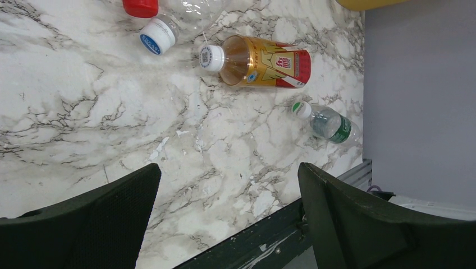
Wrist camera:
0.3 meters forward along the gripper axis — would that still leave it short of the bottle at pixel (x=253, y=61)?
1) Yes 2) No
2

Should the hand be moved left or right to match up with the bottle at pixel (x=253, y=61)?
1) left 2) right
2

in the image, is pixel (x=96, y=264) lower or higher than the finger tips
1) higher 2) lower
2

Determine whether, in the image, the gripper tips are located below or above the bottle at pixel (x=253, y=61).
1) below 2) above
1

